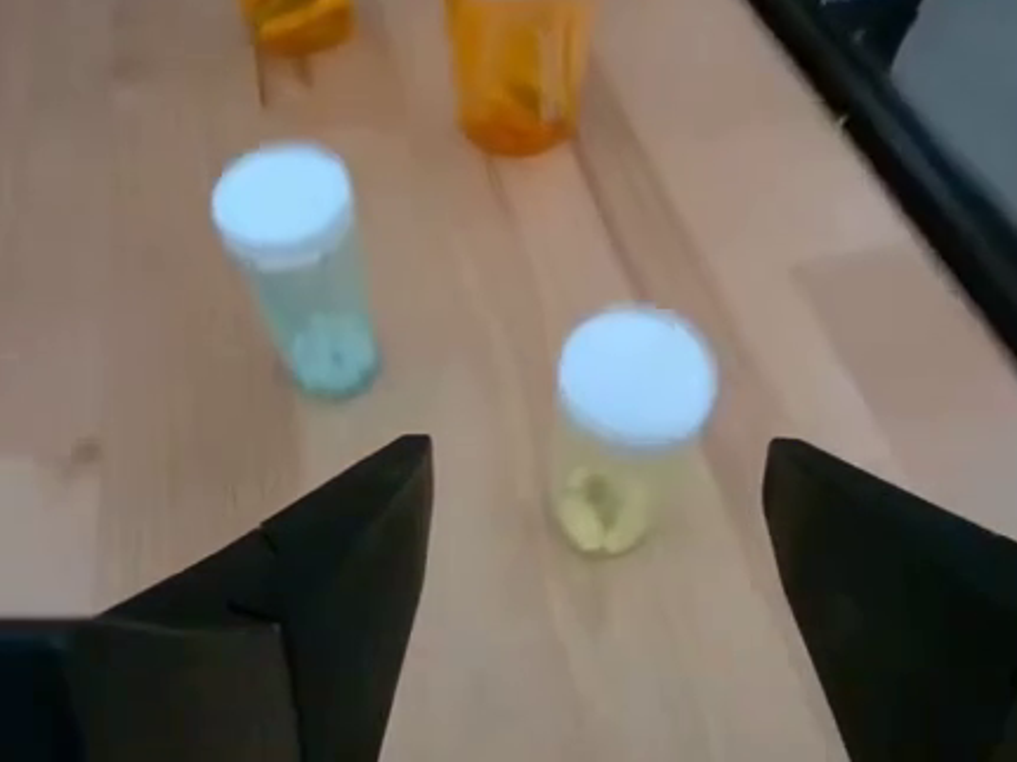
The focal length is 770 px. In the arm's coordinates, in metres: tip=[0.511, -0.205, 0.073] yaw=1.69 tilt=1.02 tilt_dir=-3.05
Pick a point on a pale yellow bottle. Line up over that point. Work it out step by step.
Pale yellow bottle: pixel (621, 430)
Where the gripper would land: (566, 628)
Gap right in the image ≈ 0.005 m
Gap up in the image ≈ 0.013 m
Image right, in the arm's axes = (cos(yaw), sin(yaw)) = (cos(1.69), sin(1.69)) = (-0.119, 0.993)
Image up, in the arm's axes = (-sin(yaw), cos(yaw)) = (-0.993, -0.119)
Move = gap right × image right + gap up × image up = 0.005 × (-0.119, 0.993) + 0.013 × (-0.993, -0.119) = (-0.014, 0.003) m
Goal = tip + move = (0.511, -0.205) + (-0.014, 0.003) = (0.497, -0.202) m
Length of the move = √((-0.014)² + 0.003²) = 0.014 m
Already lined up (within 0.02 m)? 0.014 < 0.02, so yes
